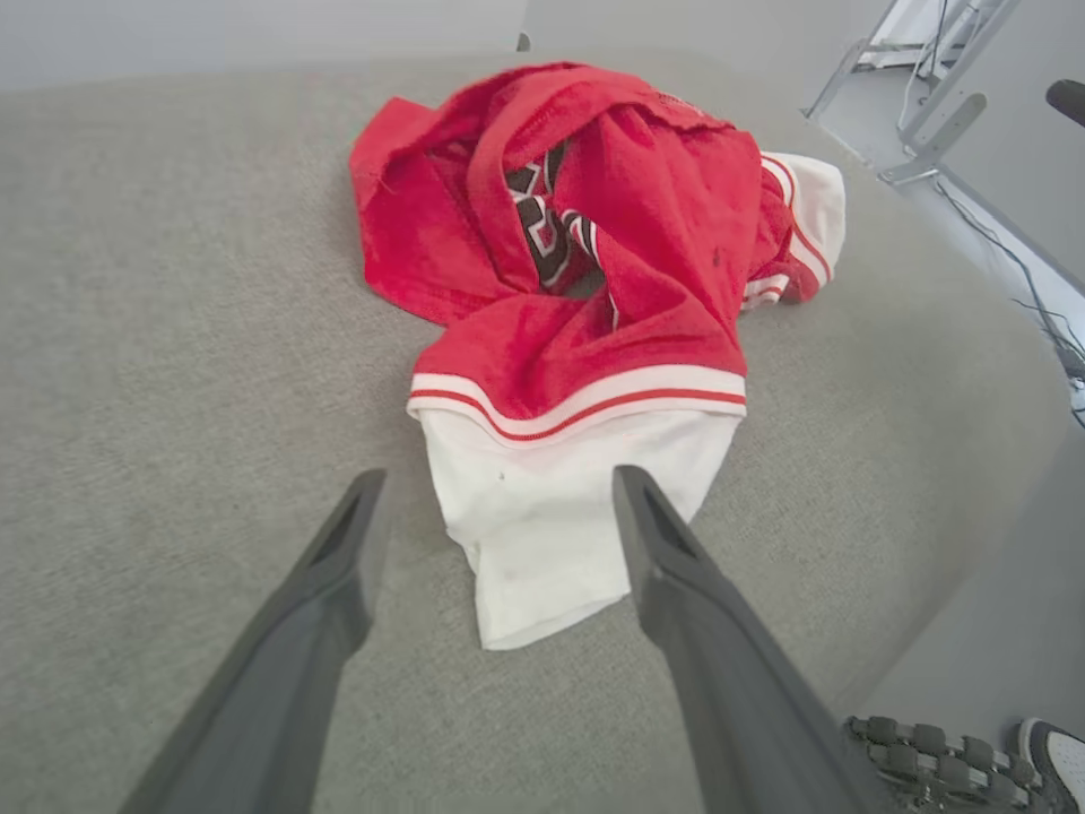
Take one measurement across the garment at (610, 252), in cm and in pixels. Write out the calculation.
Physical size: about 20.1 cm
Edges: (551, 65), (693, 513)
Apparent size = sqrt((693 - 551)^2 + (513 - 65)^2) = 470 px
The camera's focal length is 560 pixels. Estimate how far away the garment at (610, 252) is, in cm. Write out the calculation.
Distance from the camera = focal length * physical size / apparent size = 560 * 20.1 / 470 = 23.9 cm
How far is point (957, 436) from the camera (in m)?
0.330
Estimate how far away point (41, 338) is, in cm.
20.6
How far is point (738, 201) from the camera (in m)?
0.286
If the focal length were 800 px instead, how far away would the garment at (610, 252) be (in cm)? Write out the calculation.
Distance from the camera = focal length * physical size / apparent size = 800 * 20.1 / 470 = 34.2 cm
